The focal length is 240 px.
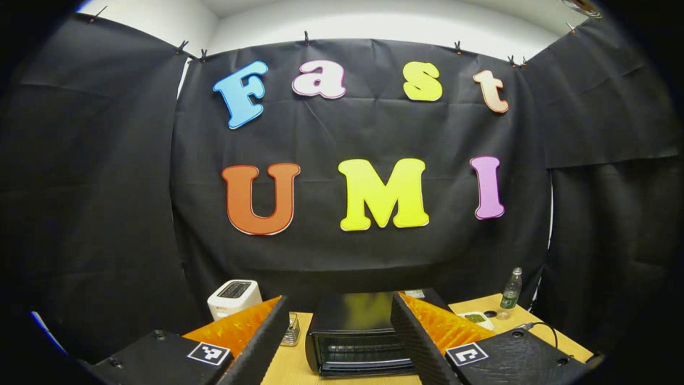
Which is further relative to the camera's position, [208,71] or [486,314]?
[208,71]

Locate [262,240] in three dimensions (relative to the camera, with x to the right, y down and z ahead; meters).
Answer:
(-0.286, 0.193, 0.782)

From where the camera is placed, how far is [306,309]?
30.32 inches

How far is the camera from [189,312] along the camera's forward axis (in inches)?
27.04

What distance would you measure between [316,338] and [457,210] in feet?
2.273

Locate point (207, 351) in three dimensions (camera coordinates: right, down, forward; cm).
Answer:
(-5.4, 7.1, 5.8)

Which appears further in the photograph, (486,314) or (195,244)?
(195,244)

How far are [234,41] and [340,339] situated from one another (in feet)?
5.080

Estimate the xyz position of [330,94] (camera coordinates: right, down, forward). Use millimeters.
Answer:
(-48, -435, 828)

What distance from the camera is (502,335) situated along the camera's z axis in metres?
0.061

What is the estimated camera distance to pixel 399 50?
83.8 cm

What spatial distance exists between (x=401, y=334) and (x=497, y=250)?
3.017ft

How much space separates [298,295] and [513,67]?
1.530 metres

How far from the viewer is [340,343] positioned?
0.466 m

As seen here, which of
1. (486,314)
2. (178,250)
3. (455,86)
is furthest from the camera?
(455,86)

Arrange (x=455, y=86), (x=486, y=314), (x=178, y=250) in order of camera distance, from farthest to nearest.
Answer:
(x=455, y=86), (x=178, y=250), (x=486, y=314)

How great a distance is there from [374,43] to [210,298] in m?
1.258

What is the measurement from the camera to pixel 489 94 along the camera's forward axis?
0.801m

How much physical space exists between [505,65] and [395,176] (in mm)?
902

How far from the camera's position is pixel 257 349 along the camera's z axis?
0.078 m

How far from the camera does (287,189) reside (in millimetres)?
794

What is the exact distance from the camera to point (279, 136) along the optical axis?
2.657ft
